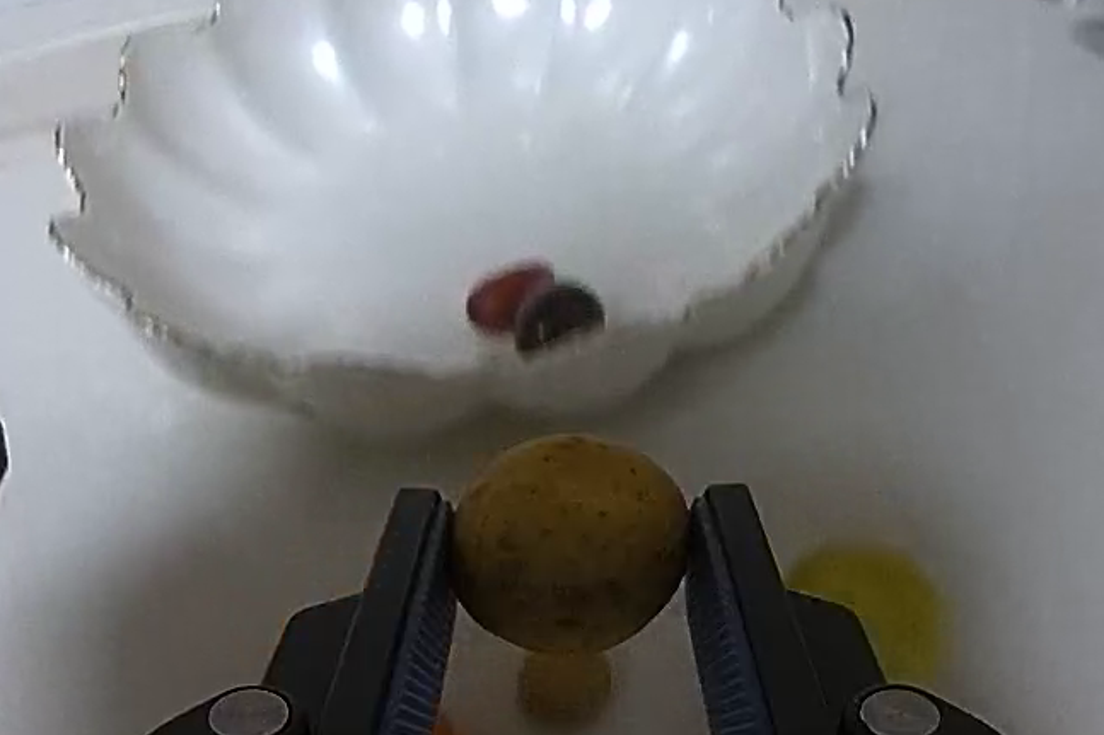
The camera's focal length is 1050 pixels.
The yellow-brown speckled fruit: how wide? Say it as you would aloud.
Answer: twenty-six millimetres
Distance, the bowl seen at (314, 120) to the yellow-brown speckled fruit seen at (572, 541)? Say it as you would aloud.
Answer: three hundred sixty-two millimetres
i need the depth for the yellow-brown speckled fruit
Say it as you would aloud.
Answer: one hundred ten millimetres
